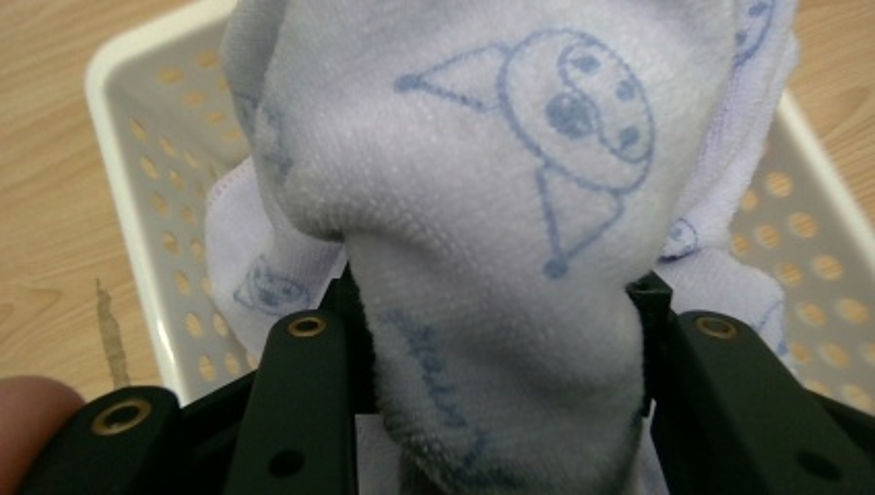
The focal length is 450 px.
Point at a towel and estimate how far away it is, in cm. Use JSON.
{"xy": [481, 135], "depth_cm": 6.0}
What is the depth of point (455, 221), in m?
0.061
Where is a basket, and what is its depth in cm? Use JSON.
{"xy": [172, 139], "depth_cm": 17.9}
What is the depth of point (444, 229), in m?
0.061
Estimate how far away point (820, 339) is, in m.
0.155
